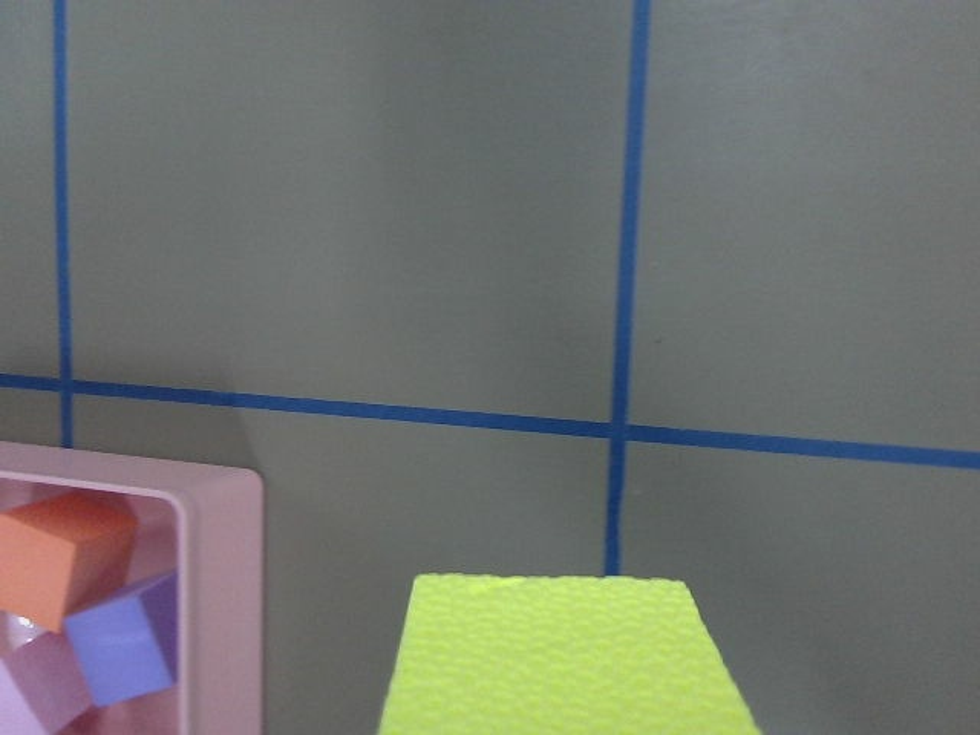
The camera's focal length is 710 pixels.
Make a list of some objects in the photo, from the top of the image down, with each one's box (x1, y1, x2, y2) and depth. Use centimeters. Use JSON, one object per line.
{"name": "pink plastic bin", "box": [0, 443, 263, 735], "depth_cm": 40.2}
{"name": "orange block", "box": [0, 492, 138, 632], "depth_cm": 44.6}
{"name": "purple block", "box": [64, 571, 178, 706], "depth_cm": 43.3}
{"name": "purple block", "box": [0, 632, 92, 735], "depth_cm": 47.3}

